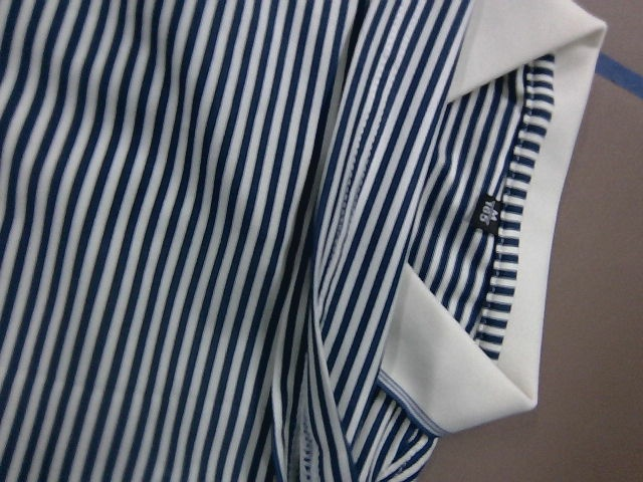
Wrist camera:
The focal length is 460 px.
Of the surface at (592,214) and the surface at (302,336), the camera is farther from the surface at (592,214).
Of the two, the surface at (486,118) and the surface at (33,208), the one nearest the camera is the surface at (33,208).
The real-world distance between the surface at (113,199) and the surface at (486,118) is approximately 146 millimetres.
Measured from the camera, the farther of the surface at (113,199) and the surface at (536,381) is the surface at (536,381).
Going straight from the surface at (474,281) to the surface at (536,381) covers 49 millimetres.
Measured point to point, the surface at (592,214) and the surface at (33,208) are 222 millimetres apart.
